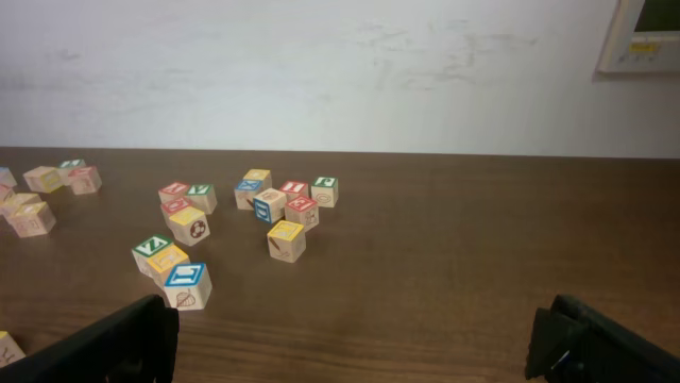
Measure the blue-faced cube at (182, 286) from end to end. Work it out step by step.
Actual span ≈ 4.2 cm
Opposite edges: (164, 286), (211, 286)
Span in the image = 211 − 164 = 47 px
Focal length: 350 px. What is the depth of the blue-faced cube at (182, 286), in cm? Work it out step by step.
Depth = focal length × actual span / span in the image = 350 × 4.2 / 47 = 31.3 cm
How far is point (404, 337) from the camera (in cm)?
28.5
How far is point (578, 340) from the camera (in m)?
0.075
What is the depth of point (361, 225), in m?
0.429
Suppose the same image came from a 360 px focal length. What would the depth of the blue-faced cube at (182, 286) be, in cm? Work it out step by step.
Depth = focal length × actual span / span in the image = 360 × 4.2 / 47 = 32.2 cm
